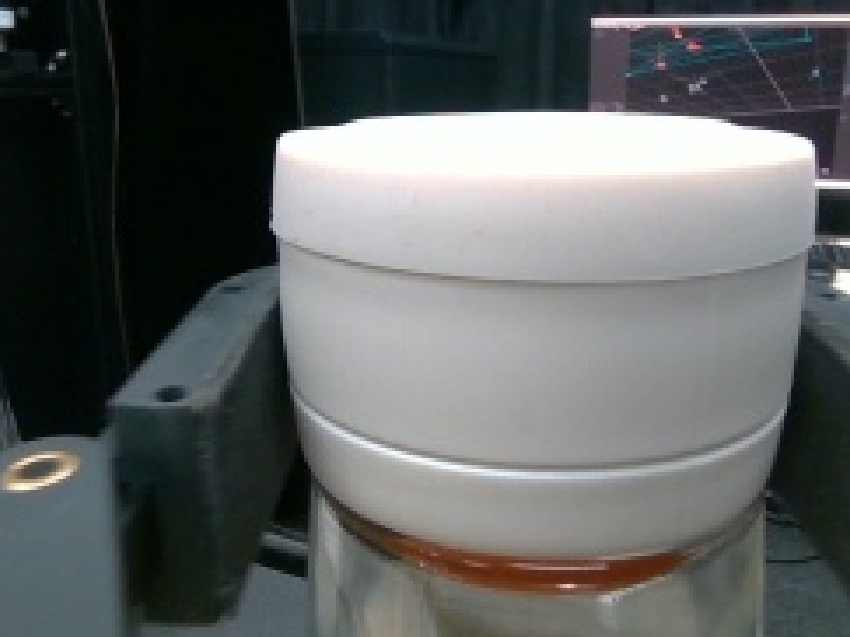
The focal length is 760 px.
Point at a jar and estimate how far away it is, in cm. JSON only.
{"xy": [543, 257], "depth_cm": 6.2}
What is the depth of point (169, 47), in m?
1.18
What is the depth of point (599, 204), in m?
0.06
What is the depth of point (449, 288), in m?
0.06
